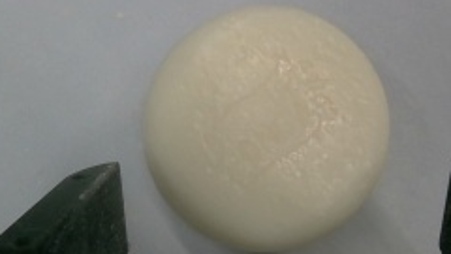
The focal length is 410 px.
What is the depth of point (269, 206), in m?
0.097
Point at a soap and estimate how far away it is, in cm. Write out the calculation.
Position in the image: (267, 119)
Edge pixels: (180, 213), (351, 42)
Apparent span = sqrt((351 - 180)^2 + (213 - 42)^2) = 242 px
Real span: about 6.2 cm
Distance from the camera = focal length * real span / apparent span = 410 * 6.2 / 242 = 10.5 cm
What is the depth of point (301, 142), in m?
0.098
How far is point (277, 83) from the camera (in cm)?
10.0
